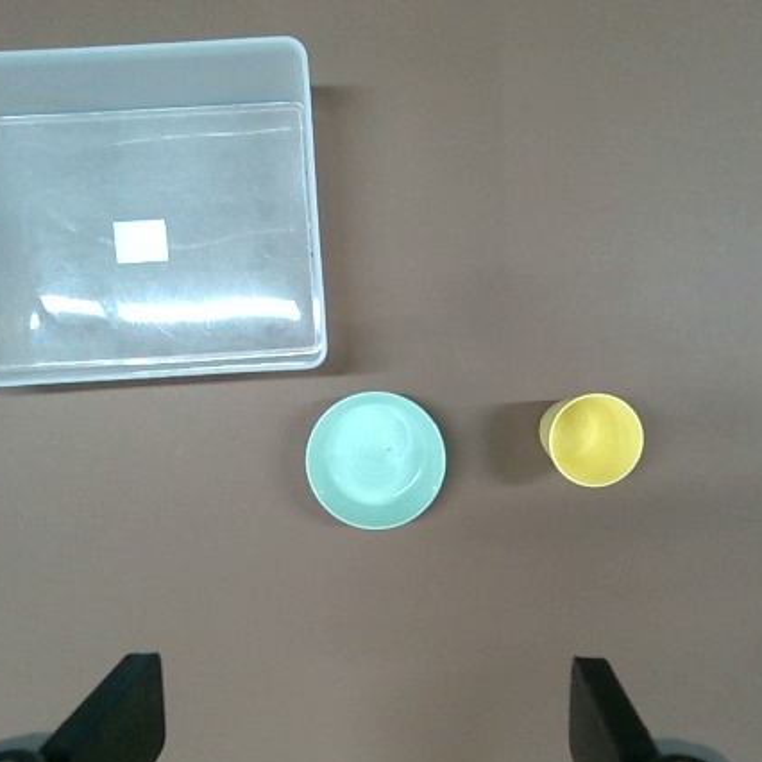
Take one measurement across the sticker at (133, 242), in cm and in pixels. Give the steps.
Real size ≈ 4.5 cm
Edge pixels: (115, 242), (167, 242)
Size in the image = 167 - 115 = 52 px
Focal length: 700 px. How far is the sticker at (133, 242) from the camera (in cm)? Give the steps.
Distance = focal length · real size / size in the image = 700 · 4.5 / 52 = 60.6 cm
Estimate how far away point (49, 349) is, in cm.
61.3
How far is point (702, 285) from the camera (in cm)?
63.0
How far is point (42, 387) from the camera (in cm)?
61.7
